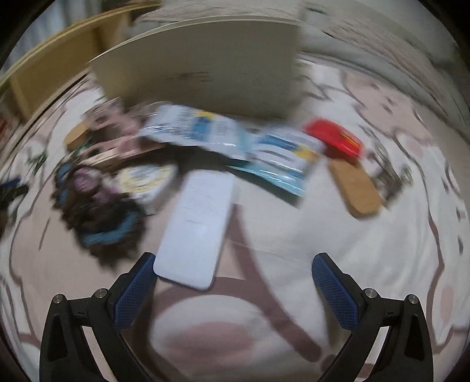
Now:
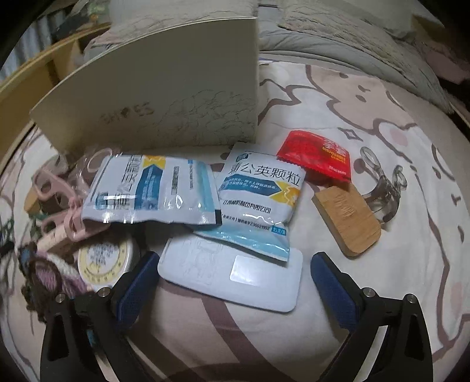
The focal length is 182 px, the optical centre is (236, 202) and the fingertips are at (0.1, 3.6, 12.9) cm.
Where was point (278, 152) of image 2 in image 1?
[305, 129]
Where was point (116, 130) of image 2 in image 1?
[174, 89]
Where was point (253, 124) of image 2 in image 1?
[287, 105]
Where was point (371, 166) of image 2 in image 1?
[381, 158]
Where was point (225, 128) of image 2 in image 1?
[264, 103]
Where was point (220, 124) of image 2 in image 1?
[261, 99]
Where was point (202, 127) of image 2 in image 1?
[246, 99]
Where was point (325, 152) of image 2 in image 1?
[343, 137]
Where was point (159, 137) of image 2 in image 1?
[209, 101]
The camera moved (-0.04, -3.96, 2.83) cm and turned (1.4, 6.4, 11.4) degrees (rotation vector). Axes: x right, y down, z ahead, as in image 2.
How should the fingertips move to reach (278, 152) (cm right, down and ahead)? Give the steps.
In image 1: (305, 129)
Lens distortion: too large to triangulate
Estimated depth ≈ 14.0 cm
Right of the camera ≈ 3.4 cm
Down from the camera ≈ -4.0 cm
From the fingertips = (right, down, depth) - fingertips = (3.4, -4.0, 14.0) - (0.1, 3.6, 12.9) = (3.3, -7.6, 1.1) cm
Would the fingertips close on that exact spot? no
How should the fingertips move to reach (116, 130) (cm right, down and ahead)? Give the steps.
In image 1: (174, 89)
Lens distortion: too large to triangulate
Estimated depth ≈ 14.6 cm
Right of the camera ≈ -12.3 cm
Down from the camera ≈ -7.4 cm
From the fingertips = (right, down, depth) - fingertips = (-12.3, -7.4, 14.6) - (0.1, 3.6, 12.9) = (-12.4, -11.0, 1.7) cm
Would the fingertips close on that exact spot? no
